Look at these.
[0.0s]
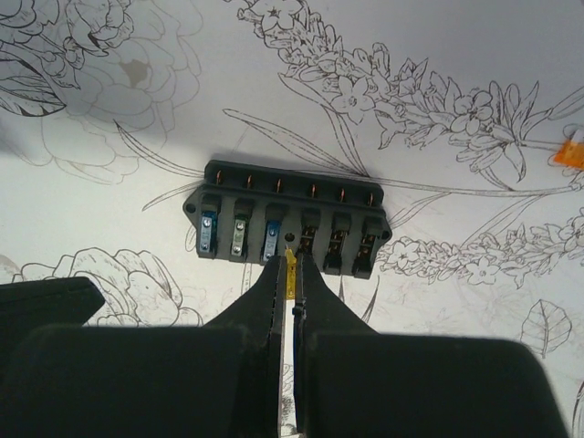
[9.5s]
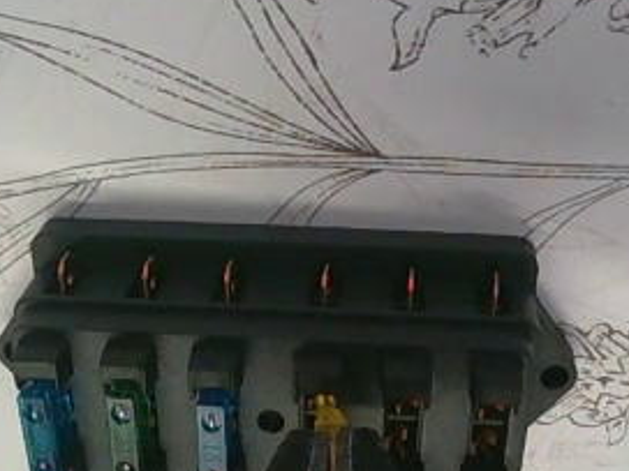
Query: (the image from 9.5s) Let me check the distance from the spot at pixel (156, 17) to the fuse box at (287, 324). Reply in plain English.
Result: roughly 5.7 cm
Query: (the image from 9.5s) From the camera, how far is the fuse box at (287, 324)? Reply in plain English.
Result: Approximately 15.9 cm.
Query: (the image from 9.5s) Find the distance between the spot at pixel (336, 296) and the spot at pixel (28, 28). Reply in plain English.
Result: Best guess: 7.1 cm.
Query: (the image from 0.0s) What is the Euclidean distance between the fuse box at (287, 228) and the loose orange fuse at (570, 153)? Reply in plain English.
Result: The distance is about 15.5 cm.
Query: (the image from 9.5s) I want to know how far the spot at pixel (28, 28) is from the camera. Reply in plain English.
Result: Estimated at 16.4 cm.
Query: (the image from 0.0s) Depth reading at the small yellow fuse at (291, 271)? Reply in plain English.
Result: The small yellow fuse at (291, 271) sits about 12.2 cm away.
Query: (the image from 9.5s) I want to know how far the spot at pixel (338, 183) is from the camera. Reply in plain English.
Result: About 17.0 cm.
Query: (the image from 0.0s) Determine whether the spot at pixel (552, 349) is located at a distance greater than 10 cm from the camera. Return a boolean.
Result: true
